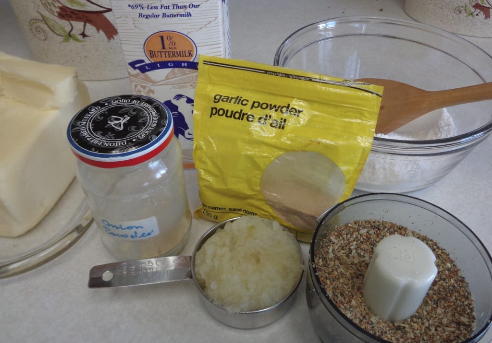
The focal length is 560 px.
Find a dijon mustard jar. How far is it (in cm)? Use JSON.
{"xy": [131, 176], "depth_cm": 41.1}
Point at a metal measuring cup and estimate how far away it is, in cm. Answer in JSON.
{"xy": [185, 273], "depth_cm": 41.1}
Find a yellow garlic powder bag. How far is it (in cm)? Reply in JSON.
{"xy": [279, 140], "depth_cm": 42.5}
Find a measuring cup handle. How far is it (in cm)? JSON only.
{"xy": [141, 271], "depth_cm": 41.3}
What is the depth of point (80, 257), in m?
0.452
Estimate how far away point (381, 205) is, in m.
0.422
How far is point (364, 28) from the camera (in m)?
0.593
